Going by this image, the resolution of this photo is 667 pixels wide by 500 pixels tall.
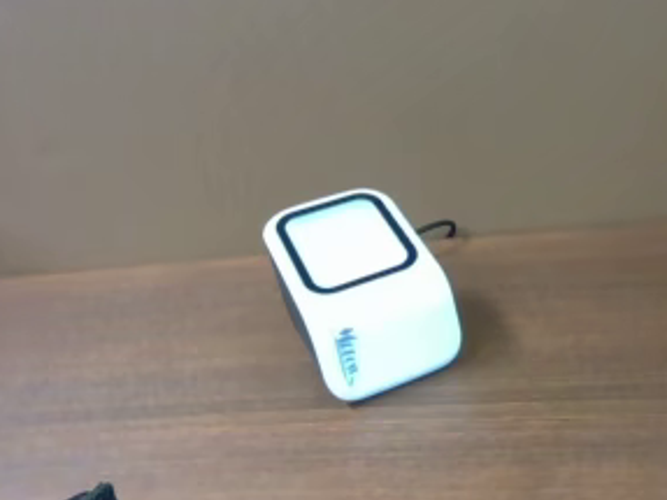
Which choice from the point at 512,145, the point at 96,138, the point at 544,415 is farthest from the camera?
the point at 96,138

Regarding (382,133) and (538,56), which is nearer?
(538,56)

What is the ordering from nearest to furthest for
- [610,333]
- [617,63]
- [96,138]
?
[610,333]
[617,63]
[96,138]

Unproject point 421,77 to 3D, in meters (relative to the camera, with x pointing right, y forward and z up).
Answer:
(0.070, 0.587, 0.134)

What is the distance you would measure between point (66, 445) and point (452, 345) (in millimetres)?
238

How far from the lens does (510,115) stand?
1.908 feet

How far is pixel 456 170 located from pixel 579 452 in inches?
11.89

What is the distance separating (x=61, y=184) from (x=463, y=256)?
0.364m

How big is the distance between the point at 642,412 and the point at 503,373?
3.55 inches

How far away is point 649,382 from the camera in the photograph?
401 mm

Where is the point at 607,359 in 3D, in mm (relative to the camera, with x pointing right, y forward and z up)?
(164, 432, -66)

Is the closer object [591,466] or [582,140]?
[591,466]

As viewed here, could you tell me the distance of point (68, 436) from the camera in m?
0.499

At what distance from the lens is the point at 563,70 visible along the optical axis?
554 mm

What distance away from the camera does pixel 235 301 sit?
622 mm

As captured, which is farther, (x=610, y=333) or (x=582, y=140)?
(x=582, y=140)

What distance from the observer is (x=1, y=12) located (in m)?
0.660

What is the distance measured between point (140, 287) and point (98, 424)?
0.203 metres

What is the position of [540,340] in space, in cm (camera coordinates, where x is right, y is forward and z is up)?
(13.2, 46.9, -5.8)

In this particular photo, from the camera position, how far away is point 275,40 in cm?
60.7

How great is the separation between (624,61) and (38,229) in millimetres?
538

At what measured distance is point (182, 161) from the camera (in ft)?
2.226

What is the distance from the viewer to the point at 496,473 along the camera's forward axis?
36.8 cm
